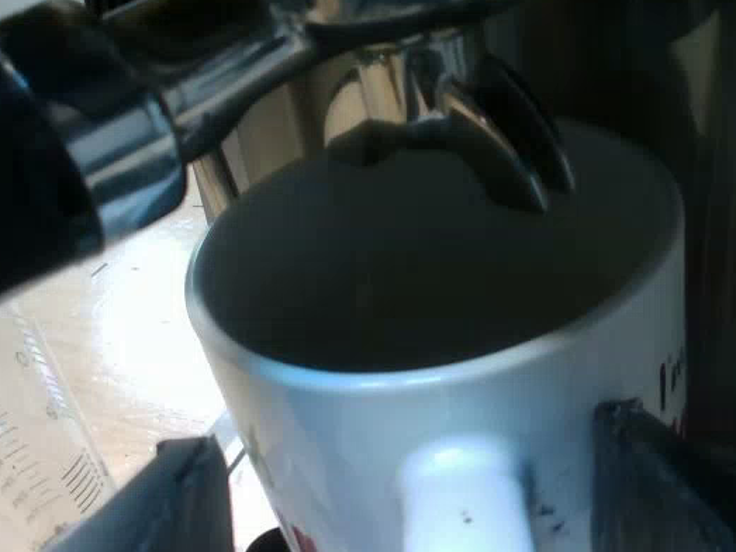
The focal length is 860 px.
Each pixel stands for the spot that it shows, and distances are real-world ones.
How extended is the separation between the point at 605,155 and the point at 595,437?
0.054 m

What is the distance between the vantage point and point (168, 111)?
96 millimetres

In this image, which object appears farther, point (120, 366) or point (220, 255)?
point (120, 366)

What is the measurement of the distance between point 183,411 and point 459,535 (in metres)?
0.270

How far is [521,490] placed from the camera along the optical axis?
112mm

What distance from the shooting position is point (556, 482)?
119 mm

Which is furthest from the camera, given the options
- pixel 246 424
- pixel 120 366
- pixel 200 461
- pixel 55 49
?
pixel 120 366

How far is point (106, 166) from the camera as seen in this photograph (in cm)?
9.3

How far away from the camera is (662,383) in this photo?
0.129m

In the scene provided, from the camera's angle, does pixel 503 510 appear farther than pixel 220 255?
No

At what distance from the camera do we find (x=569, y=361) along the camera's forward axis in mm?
112

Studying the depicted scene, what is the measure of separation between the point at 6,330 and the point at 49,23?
0.570 feet

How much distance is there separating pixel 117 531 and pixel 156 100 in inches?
1.83

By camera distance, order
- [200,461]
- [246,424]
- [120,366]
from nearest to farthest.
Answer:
1. [200,461]
2. [246,424]
3. [120,366]

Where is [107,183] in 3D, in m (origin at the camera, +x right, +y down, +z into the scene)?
(-0.028, -0.010, 0.093)

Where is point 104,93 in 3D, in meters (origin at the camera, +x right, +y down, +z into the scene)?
(-0.027, -0.019, 0.092)

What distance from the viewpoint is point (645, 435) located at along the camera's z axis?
0.099 meters

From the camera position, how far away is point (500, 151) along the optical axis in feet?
0.433

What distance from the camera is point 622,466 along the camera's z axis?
0.337 ft

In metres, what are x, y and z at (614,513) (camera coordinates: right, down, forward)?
(0.031, 0.030, 0.106)

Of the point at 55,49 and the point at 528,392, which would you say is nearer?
the point at 55,49

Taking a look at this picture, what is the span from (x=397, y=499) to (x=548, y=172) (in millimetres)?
56

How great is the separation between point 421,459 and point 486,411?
1.1 centimetres
